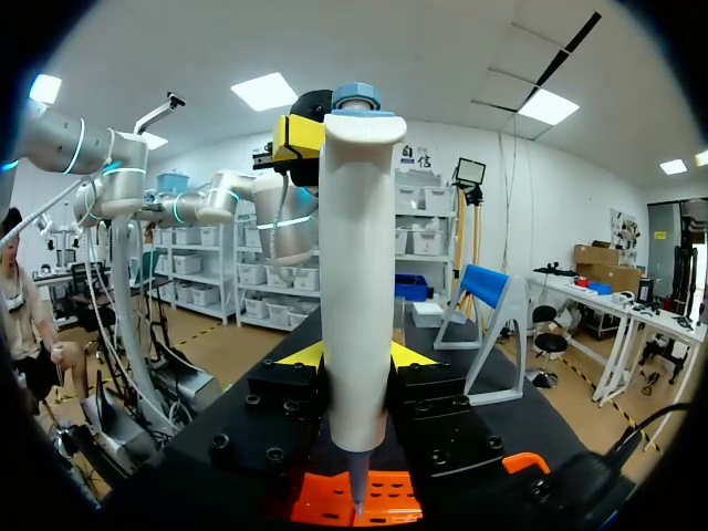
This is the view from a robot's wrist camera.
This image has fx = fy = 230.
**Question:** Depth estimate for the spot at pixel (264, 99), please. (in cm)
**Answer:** About 196.8 cm from the camera.

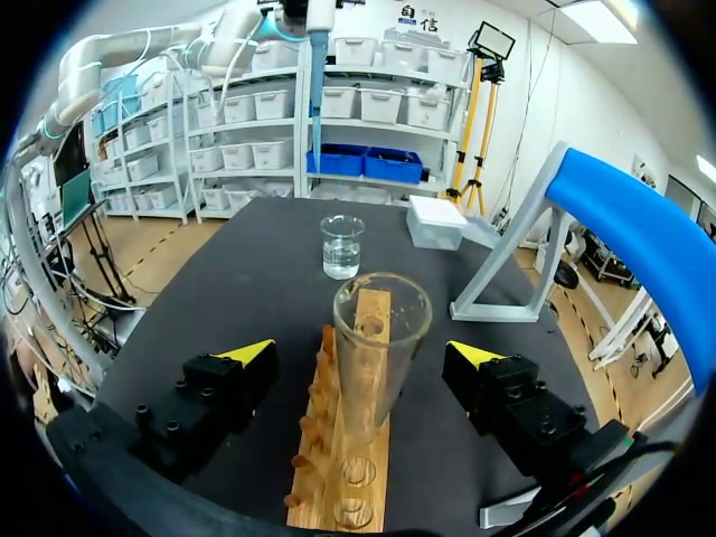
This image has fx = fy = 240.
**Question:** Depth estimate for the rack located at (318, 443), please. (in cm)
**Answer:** About 16.0 cm from the camera.

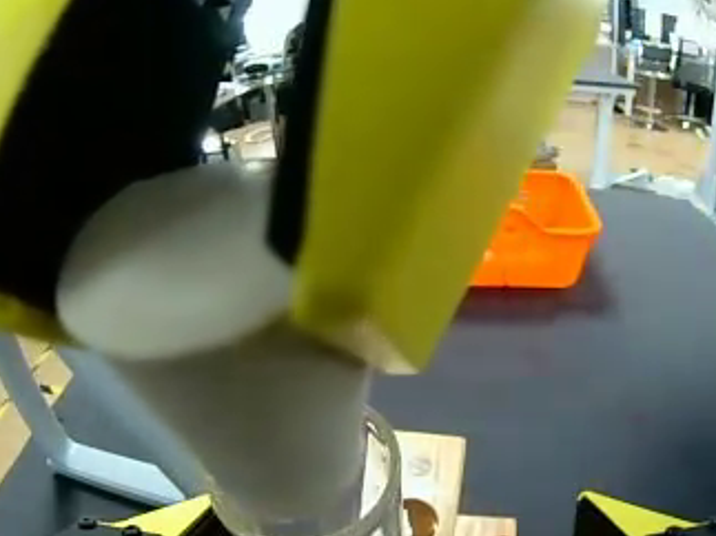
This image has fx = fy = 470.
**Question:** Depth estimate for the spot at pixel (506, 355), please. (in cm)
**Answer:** About 34.3 cm from the camera.

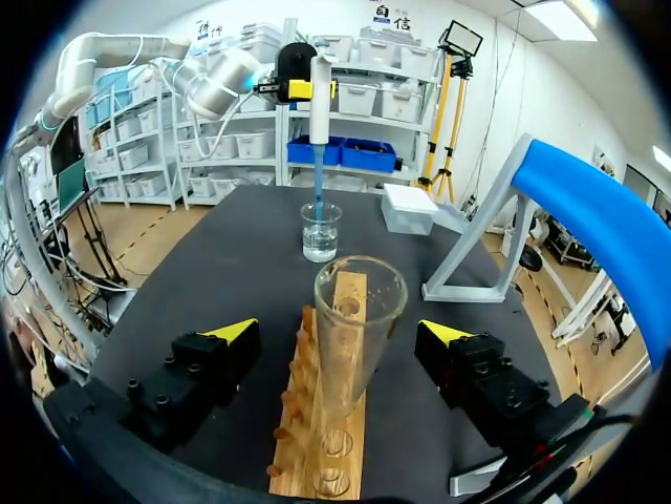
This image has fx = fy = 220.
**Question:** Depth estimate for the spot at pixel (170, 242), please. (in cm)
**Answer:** About 154.7 cm from the camera.

